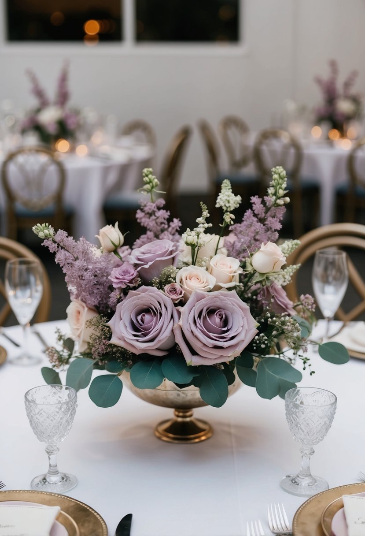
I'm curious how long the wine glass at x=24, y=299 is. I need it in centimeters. Roughly 22.3 cm.
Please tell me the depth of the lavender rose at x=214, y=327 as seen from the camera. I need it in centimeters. Looks like 166.0 cm.
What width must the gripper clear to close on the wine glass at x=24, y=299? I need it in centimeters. That'd be about 6.8 cm.
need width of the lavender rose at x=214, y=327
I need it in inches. Looks like 4.8 in.
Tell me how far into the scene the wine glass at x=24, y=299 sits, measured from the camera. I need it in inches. It's 88.8 in away.
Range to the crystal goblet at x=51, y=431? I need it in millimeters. I'd estimate 1636 mm.
